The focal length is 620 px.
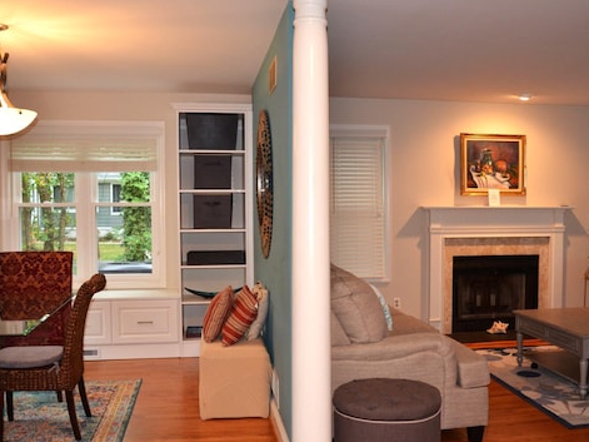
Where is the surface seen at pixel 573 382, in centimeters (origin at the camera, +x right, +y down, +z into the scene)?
(205, 119, 447)

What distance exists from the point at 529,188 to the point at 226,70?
3590mm

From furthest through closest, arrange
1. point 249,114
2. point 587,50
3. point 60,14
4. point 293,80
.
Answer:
point 249,114 > point 587,50 > point 60,14 > point 293,80

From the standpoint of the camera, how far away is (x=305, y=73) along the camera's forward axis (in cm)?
274

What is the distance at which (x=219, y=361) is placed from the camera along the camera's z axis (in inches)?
159

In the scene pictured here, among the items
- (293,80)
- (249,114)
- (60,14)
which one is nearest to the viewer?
(293,80)

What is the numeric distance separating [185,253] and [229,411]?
2.20 meters

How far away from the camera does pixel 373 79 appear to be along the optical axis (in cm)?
529

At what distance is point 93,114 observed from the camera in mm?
5953

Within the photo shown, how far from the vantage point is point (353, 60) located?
4.58 meters

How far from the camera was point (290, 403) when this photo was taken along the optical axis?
10.9ft

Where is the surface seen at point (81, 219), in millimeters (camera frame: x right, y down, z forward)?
(-2045, -12, 6103)

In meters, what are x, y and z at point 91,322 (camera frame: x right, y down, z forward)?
(-1.80, 0.90, 5.64)

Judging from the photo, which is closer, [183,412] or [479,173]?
[183,412]

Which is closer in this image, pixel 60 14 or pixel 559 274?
pixel 60 14

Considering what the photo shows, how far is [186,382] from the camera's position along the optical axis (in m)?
4.95

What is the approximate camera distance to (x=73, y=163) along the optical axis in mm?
5975

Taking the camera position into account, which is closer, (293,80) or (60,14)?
(293,80)

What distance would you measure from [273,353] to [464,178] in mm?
3219

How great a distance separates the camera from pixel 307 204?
2782 mm

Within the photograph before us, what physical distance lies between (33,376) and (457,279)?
4315 millimetres

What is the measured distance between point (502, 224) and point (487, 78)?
1874mm

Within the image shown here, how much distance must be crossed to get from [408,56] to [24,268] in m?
3.16
